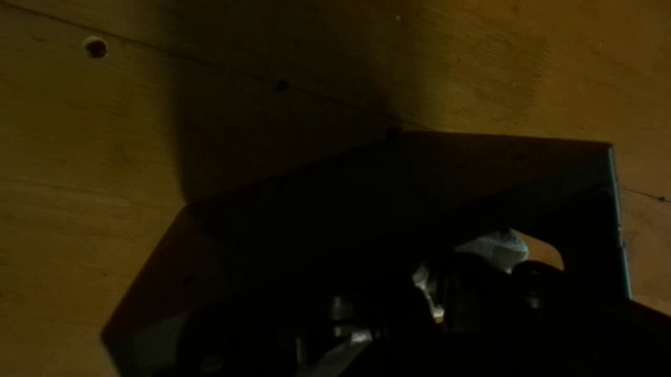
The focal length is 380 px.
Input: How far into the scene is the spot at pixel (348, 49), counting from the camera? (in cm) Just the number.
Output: 21.2
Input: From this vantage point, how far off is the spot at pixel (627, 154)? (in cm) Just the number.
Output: 27.3
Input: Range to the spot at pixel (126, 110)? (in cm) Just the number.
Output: 19.1
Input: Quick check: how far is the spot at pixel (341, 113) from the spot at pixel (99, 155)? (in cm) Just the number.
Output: 12.6
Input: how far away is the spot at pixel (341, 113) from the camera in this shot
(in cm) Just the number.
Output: 21.8
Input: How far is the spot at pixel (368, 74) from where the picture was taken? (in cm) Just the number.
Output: 21.7
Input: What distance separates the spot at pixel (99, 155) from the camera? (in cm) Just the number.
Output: 19.2
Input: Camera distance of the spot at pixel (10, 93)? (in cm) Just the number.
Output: 17.8
